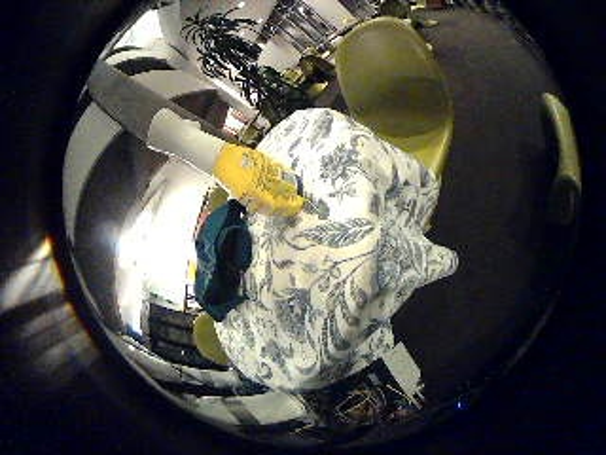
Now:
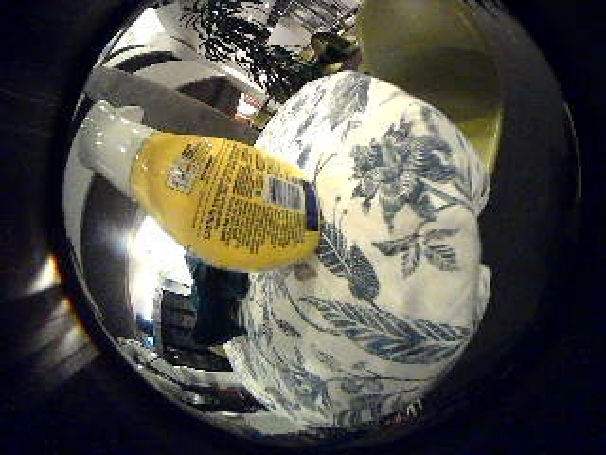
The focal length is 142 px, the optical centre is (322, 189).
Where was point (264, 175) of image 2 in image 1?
[278, 168]
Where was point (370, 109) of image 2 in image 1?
[331, 136]
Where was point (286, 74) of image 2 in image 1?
[276, 94]
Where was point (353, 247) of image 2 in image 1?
[319, 199]
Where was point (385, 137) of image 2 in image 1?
[334, 150]
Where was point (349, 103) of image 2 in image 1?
[321, 132]
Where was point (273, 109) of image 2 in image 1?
[261, 125]
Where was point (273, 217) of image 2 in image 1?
[283, 185]
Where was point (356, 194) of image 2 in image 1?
[321, 177]
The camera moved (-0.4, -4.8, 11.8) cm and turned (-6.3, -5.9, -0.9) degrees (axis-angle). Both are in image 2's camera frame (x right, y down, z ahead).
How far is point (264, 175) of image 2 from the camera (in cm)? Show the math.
In image 1: (278, 168)
Lens distortion: small
With the camera's turn undone = (278, 168) rotated by (6.3, 5.9, 0.9) degrees = (293, 152)
Parallax in x = 293 - 264 = 29 px
Pixels from centre = 293 - 322 = -29 px
Depth = (focal length * move right - pixels from centre * move ahead) / parallax = (142 * (-0.4) - (-29) * 11.8) / 29 = (-56.8 - (-342.2)) / 29 = 285.4 / 29 = 9.8 cm
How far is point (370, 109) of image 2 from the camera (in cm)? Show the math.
In image 1: (331, 136)
Lens distortion: too large to triangulate
Depth: about 12.3 cm
